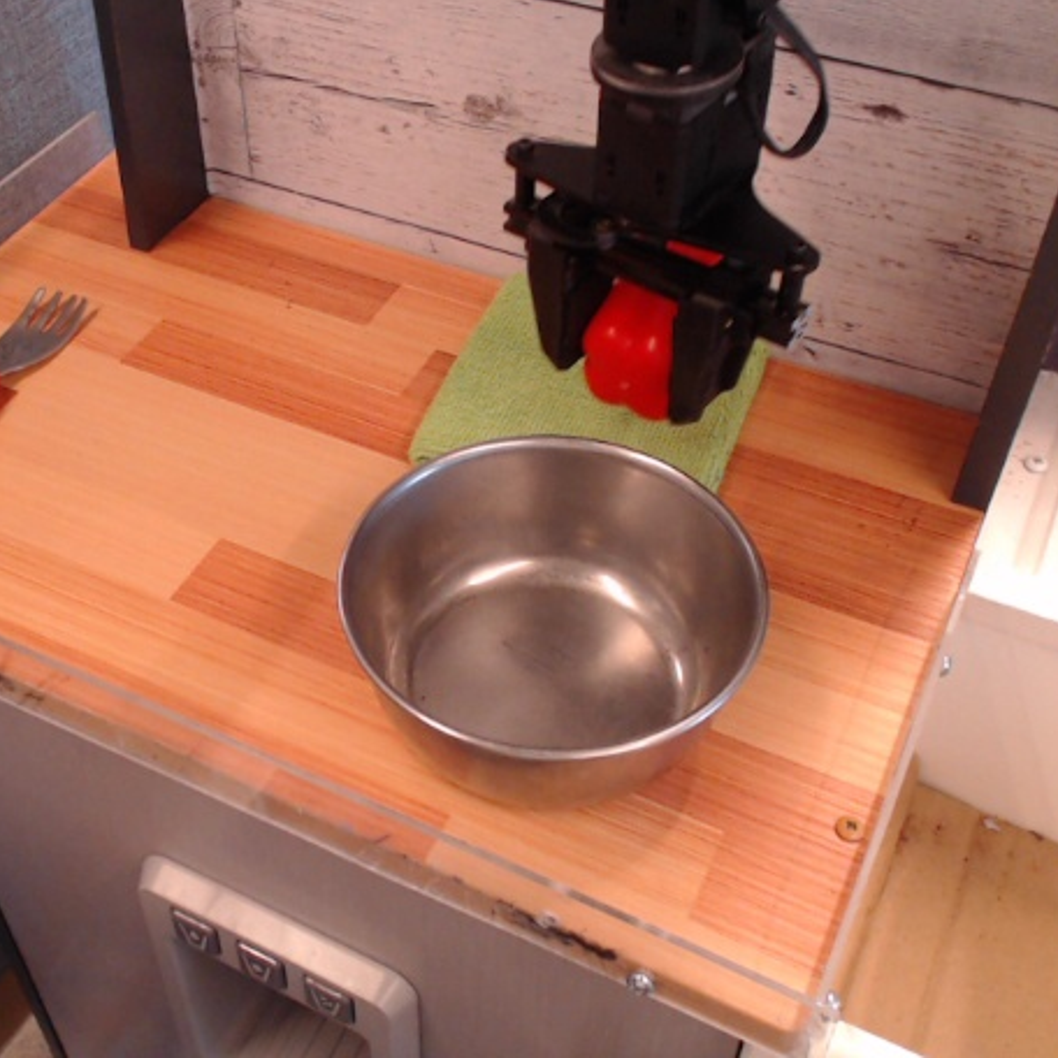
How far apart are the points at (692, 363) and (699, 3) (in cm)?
10.6
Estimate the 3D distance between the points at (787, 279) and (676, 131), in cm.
5.2
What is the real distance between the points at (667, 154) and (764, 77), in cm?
4.2
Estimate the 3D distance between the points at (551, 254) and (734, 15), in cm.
9.3
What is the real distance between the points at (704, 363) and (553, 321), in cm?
5.5
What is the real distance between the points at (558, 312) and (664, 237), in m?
0.052
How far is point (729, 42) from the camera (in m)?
0.370
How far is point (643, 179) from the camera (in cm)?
38.9
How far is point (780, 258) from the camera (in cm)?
38.3
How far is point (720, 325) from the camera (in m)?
0.398
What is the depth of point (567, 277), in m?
0.433
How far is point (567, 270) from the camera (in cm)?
43.1
